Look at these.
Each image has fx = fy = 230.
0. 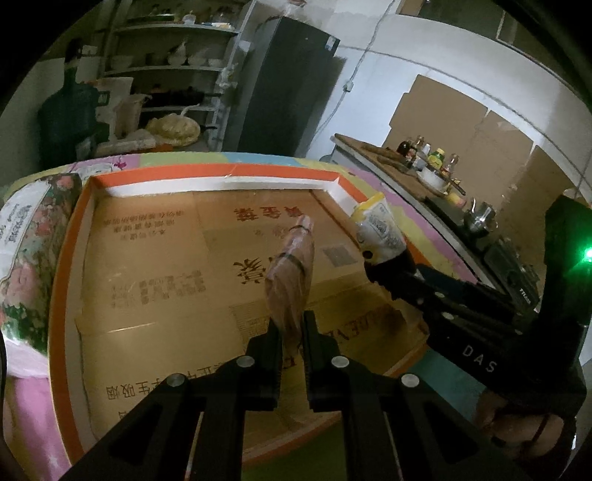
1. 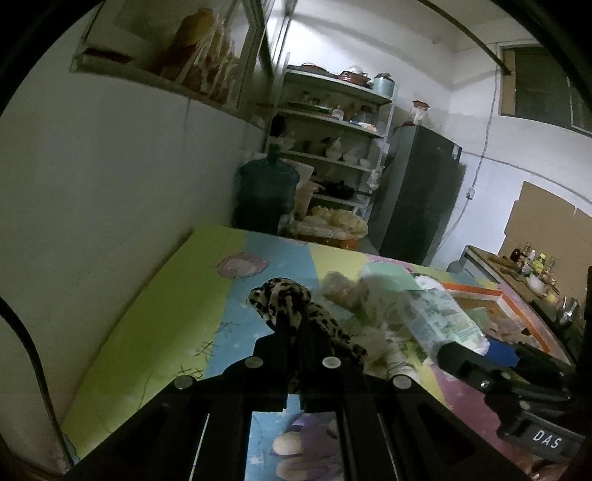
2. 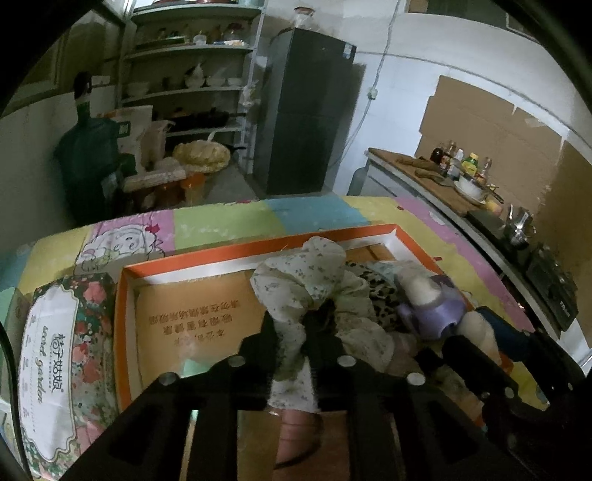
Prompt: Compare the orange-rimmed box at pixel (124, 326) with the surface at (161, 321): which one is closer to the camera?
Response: orange-rimmed box at pixel (124, 326)

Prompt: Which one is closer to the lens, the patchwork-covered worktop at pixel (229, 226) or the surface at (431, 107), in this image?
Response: patchwork-covered worktop at pixel (229, 226)

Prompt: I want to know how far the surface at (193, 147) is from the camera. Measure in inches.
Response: 37.0

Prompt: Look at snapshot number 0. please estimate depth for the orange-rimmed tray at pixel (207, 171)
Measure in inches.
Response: 8.0

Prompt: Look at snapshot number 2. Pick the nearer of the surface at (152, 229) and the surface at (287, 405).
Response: surface at (287, 405)

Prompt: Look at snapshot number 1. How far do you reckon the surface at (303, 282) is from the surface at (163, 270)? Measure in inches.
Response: 8.5

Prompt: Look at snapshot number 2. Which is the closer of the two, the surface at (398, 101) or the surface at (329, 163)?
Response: surface at (398, 101)

